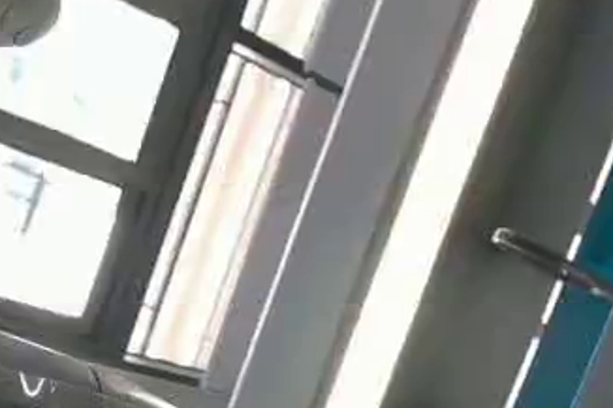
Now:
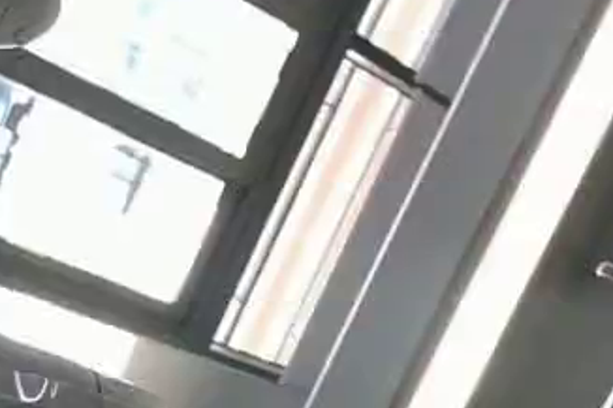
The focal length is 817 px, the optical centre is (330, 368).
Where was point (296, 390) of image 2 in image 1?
[217, 394]
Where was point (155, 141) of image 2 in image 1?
[47, 154]
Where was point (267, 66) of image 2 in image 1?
[152, 67]
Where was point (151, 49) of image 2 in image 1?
[32, 60]
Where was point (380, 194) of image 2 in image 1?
[282, 188]
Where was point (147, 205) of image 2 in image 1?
[46, 222]
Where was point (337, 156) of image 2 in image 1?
[234, 154]
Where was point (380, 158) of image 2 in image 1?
[278, 152]
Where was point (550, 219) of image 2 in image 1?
[449, 196]
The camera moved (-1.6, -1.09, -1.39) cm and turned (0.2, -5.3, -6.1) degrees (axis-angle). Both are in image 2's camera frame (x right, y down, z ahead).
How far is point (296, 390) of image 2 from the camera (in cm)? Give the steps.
Match in image 1: (217, 394)
Lens distortion: small
Corrected for the turn = (217, 394) rotated by (-0.2, 5.3, 6.1) degrees = (291, 389)
Shift in x = 291 − 296 = -5 px, too small to triangulate
Estimated depth ≈ 321.6 cm
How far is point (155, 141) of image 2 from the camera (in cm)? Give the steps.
Match in image 1: (47, 154)
Lens distortion: small
Corrected for the turn = (47, 154) rotated by (-0.2, 5.3, 6.1) degrees = (153, 138)
Shift in y = 138 − 141 = -3 px, too small to triangulate
Estimated depth ≈ 276.7 cm
